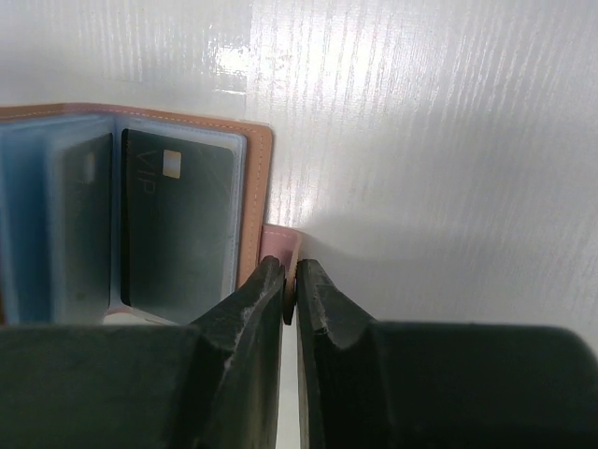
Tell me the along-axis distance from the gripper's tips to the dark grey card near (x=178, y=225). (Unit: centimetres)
0.9 cm
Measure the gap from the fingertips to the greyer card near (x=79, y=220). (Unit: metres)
0.084 m
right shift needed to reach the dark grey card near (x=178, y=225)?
no
